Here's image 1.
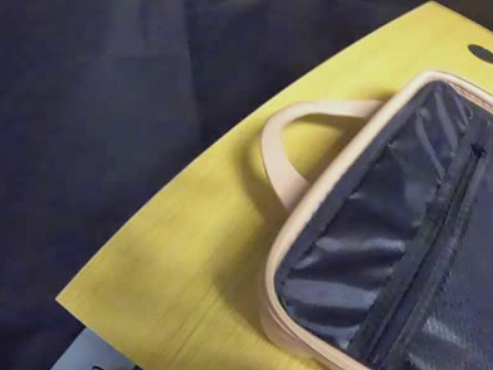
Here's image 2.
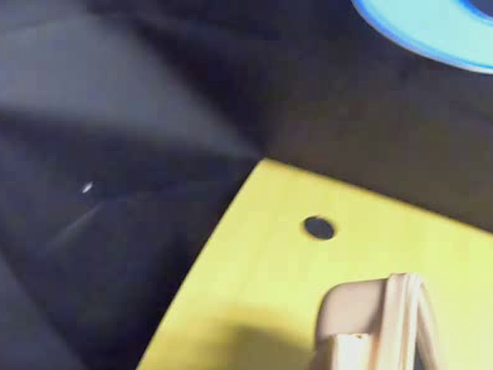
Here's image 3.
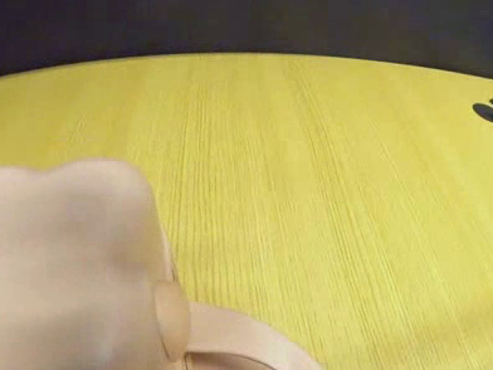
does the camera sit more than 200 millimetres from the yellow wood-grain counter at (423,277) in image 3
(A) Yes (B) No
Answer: (A)
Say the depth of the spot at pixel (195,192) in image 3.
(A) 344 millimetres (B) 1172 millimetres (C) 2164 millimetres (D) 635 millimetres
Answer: (A)
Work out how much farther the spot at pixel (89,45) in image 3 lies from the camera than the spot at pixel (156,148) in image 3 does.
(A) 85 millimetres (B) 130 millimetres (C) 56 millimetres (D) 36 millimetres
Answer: (A)
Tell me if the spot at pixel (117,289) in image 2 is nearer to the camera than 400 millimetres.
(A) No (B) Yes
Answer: (A)
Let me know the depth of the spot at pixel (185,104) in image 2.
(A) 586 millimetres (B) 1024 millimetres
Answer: (A)
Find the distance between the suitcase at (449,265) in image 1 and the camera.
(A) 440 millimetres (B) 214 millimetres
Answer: (B)
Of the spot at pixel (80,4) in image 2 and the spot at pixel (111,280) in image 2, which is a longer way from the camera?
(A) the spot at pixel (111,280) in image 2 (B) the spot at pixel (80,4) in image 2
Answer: (A)
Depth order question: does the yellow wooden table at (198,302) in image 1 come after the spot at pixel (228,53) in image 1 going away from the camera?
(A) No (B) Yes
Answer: (A)
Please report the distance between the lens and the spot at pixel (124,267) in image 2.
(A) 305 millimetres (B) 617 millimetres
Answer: (B)
